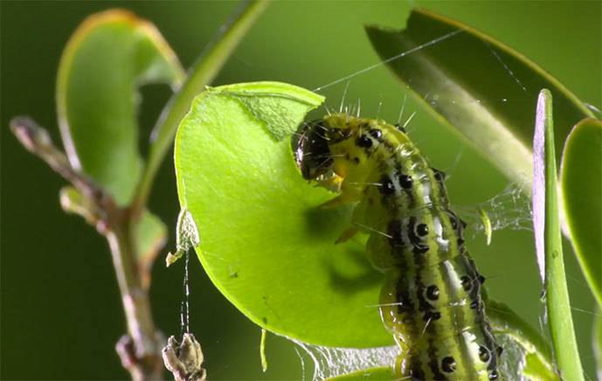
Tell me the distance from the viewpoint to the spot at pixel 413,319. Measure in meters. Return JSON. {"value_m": 0.05}
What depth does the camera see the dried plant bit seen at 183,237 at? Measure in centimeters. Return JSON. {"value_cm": 5}
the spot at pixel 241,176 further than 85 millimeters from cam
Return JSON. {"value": false}
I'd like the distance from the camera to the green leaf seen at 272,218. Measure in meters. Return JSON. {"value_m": 0.05}
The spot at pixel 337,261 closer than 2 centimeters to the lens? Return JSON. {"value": false}
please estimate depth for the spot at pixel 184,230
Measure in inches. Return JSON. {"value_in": 2}
